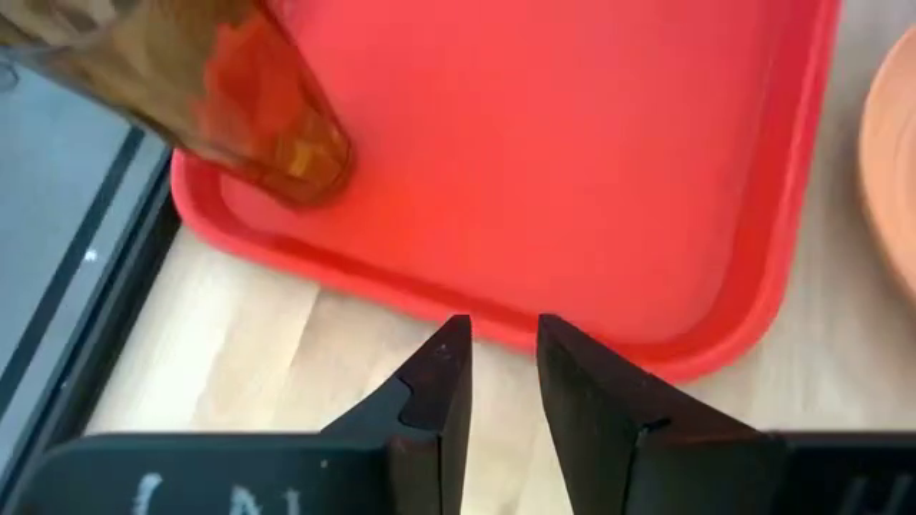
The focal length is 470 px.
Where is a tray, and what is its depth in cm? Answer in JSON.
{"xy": [583, 130], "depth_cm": 26.8}
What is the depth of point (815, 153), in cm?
24.2
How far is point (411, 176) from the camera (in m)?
0.28
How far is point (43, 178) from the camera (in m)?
0.32
